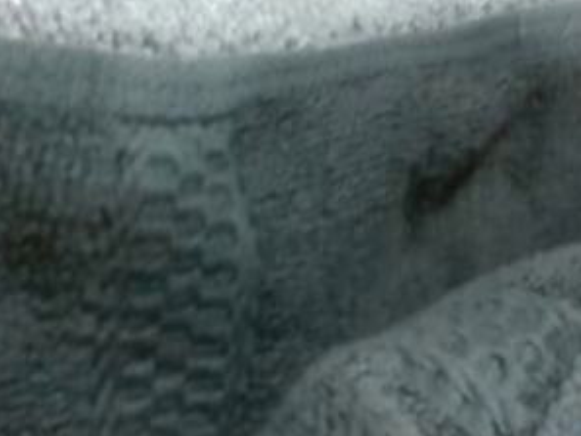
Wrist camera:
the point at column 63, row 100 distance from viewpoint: 16.9 cm.
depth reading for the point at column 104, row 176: 17.7 cm.
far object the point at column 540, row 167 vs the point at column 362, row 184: The point at column 540, row 167.
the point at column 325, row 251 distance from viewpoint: 22.6 cm.
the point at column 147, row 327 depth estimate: 19.7 cm.
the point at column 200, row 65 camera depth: 19.1 cm.
